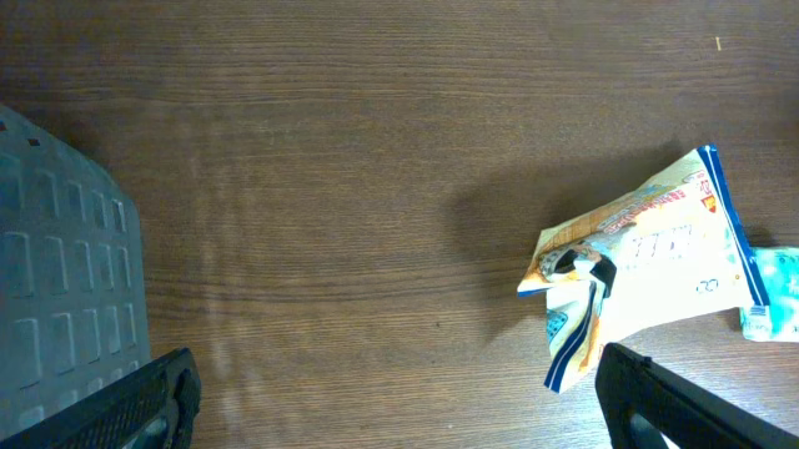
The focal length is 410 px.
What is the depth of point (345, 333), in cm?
31.7
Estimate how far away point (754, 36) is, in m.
0.379
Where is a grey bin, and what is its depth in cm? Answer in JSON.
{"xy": [73, 312], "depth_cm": 21.4}
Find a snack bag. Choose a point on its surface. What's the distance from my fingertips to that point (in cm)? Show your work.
Where the fingertips would meet: pixel (397, 368), depth ≈ 9.5 cm
Snack bag: pixel (642, 266), depth ≈ 29.8 cm
Forward = object depth - fingertip depth = 29.8 - 9.5 = 20.3 cm
Right of the fingertips ≈ 18.0 cm
Down from the fingertips ≈ -0.4 cm
Distance = √(forward² + right² + down²) = √(20.3² + 18.0² + (-0.4)²) = 27.1 cm
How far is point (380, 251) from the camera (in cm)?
32.6
